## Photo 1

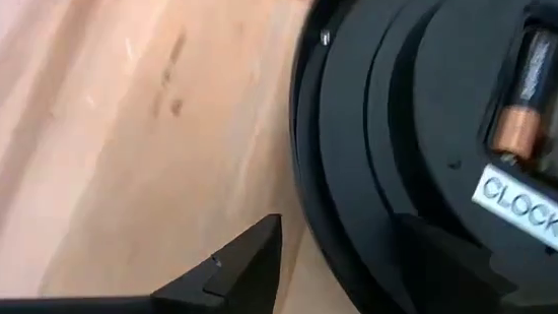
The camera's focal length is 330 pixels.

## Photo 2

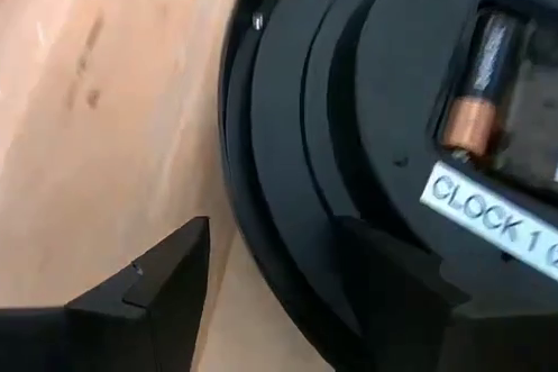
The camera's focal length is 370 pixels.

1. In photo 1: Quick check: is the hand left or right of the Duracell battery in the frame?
left
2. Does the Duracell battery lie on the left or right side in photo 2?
right
